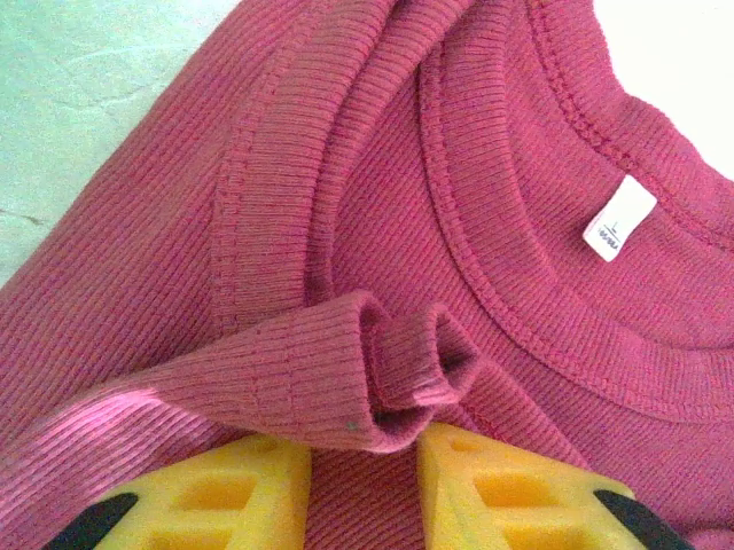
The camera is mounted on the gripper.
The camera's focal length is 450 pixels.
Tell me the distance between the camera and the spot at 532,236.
About 10.8 cm
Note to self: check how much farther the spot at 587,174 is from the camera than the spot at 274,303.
About 3.1 cm
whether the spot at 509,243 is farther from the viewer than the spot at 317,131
Yes
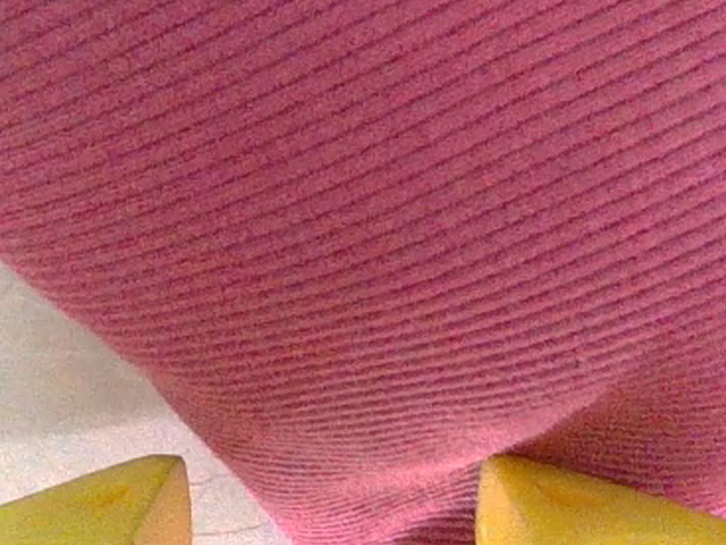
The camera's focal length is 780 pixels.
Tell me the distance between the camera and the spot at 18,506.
About 7.6 cm
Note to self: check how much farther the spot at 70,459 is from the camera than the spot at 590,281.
About 4.3 cm
